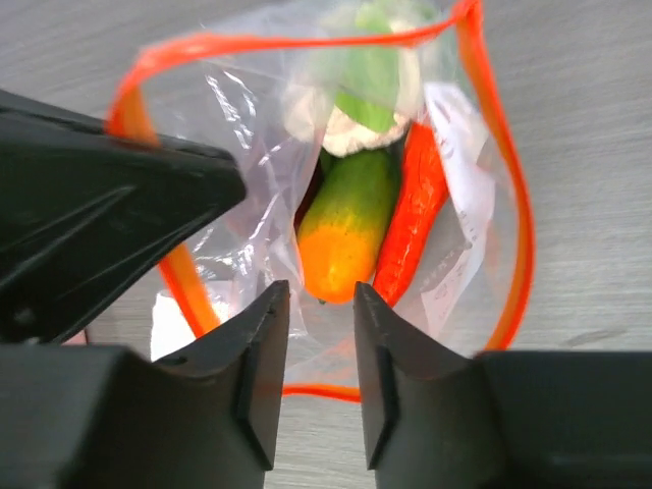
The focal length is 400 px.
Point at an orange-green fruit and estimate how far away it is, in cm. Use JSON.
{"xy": [344, 224], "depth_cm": 25.6}
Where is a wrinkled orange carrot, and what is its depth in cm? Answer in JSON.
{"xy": [424, 191], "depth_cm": 24.5}
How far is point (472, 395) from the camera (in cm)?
3.6
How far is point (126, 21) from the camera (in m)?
0.39
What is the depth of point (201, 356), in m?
0.08
